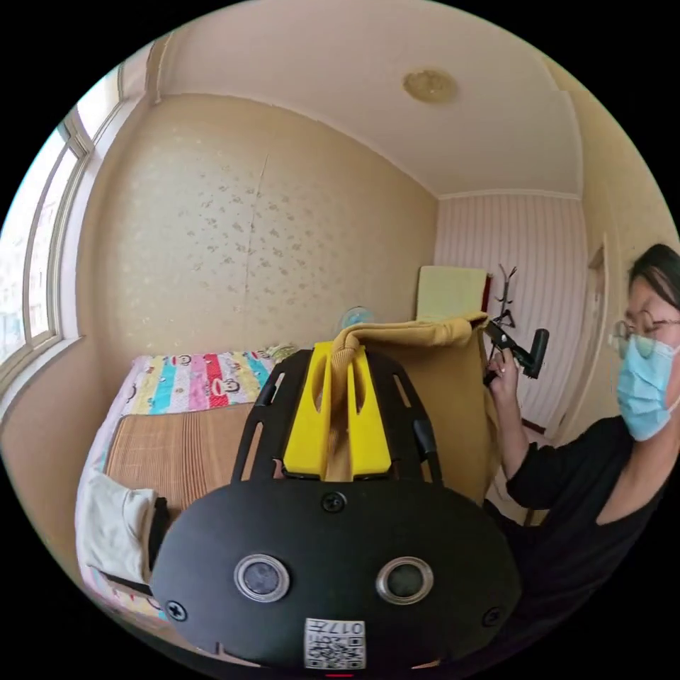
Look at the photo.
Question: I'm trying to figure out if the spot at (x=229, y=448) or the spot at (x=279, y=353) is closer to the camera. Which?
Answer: The spot at (x=229, y=448).

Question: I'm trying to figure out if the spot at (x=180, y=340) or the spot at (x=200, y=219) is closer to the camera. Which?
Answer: The spot at (x=200, y=219).

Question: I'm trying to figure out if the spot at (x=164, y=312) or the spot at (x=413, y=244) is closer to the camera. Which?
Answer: The spot at (x=164, y=312).

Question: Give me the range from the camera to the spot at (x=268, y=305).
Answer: 1.71m.

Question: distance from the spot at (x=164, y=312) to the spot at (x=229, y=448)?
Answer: 1.30m.

